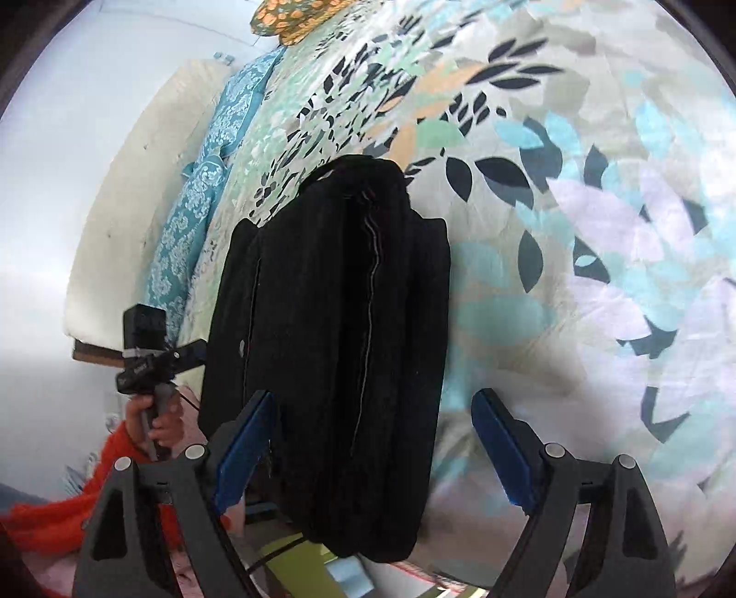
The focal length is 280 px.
Please give distance of the surface at (355, 244) from the surface at (402, 139). Measure in cm. A rough figure will do. Answer in a sentence.
They're about 13 centimetres apart.
I need the actual distance from the surface at (422, 447) to the surface at (225, 223), not the on-screen one. Measure in cm. A rough figure will do. Tell me briefly.
Estimated: 68 centimetres.
Give me the depth of the surface at (257, 198). Measure in cm. A rough figure will do. Tell me briefly.
Looks like 45 centimetres.
depth of the surface at (225, 223)
Measure in cm. A rough figure will do. Tell me briefly.
60 centimetres or so.
From this vantage point, how far off is the surface at (402, 139)? Measure in cm. A rough figure will do. Tell me briefly.
19 centimetres from the camera.
Camera distance of the surface at (463, 85)? Measure in cm. A rough figure will do. Tell me briefly.
15 centimetres from the camera.
Where along the depth axis is the surface at (355, 244), counting from the camera? Measure in cm. A rough figure will do. Answer in a sentence.
It's 12 centimetres away.
